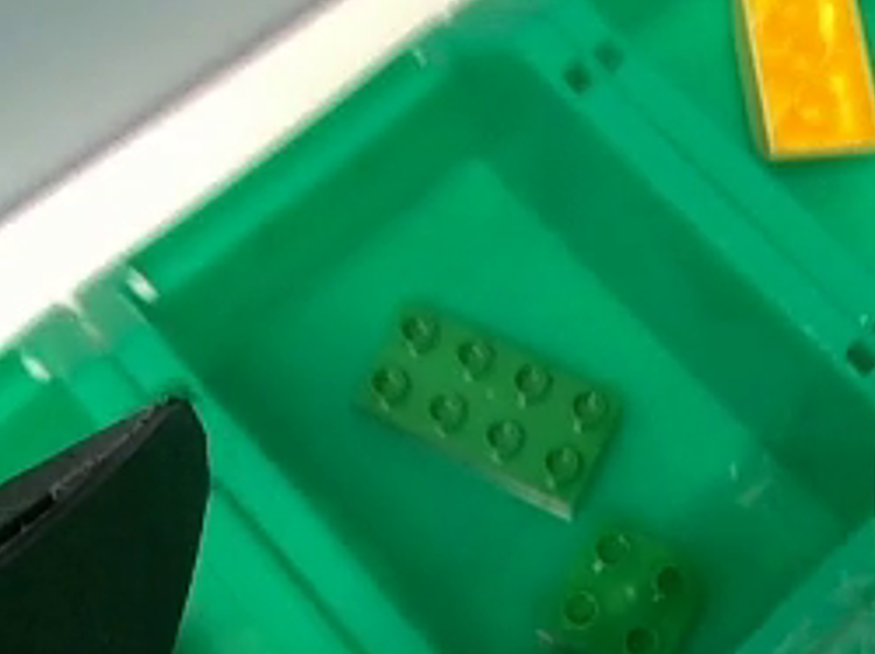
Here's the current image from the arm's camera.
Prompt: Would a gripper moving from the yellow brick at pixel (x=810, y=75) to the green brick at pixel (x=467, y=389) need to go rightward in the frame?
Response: No.

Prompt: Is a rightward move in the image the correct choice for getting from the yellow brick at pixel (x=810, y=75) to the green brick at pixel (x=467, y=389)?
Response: No.

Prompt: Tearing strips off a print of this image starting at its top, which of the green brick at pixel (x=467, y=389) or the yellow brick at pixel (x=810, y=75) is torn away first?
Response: The yellow brick.

